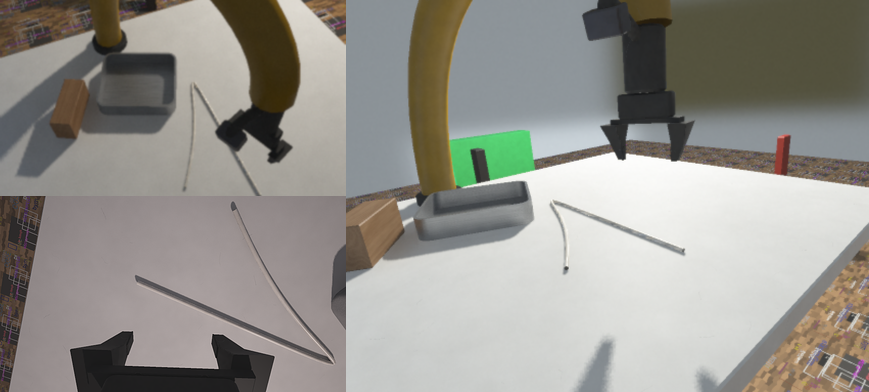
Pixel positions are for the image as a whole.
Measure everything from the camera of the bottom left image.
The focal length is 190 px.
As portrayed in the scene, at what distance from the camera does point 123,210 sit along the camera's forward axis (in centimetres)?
22.4

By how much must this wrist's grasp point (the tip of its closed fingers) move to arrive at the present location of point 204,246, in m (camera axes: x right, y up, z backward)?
(0.039, 0.092, -0.085)

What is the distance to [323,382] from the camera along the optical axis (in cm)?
29.2

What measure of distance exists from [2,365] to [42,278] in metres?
1.55

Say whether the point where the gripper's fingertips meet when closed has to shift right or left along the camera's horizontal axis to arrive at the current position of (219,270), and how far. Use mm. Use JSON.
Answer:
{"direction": "right", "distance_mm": 60}

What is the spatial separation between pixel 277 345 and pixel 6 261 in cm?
138.9

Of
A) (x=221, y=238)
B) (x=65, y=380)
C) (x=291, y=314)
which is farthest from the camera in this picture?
(x=65, y=380)

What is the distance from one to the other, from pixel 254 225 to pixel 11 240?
129.8 centimetres

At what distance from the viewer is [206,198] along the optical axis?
21.7cm

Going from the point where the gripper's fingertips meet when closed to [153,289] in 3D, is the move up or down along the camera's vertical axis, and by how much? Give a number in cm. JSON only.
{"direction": "up", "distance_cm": 4.0}

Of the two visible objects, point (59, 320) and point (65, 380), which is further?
point (65, 380)

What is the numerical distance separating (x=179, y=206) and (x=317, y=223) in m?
0.16

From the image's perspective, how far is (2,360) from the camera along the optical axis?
129.9cm

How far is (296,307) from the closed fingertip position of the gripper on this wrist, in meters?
0.20

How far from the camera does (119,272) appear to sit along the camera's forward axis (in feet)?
0.81

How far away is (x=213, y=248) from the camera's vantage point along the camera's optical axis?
23.4 cm

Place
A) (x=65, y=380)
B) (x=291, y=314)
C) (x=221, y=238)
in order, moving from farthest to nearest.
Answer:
(x=65, y=380), (x=291, y=314), (x=221, y=238)

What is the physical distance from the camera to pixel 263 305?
0.26 m

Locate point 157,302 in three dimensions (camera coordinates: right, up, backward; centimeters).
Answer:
(-2.1, -1.2, -25.9)

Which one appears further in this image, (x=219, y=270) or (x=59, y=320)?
(x=59, y=320)

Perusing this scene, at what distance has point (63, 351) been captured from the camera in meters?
0.29

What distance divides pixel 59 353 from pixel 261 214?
0.34 metres

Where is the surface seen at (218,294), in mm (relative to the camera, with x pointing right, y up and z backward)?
(60, -1, -253)

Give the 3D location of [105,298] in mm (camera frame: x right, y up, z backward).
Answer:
(-91, -6, -259)

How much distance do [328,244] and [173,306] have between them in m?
0.20

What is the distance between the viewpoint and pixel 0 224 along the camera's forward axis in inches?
40.19
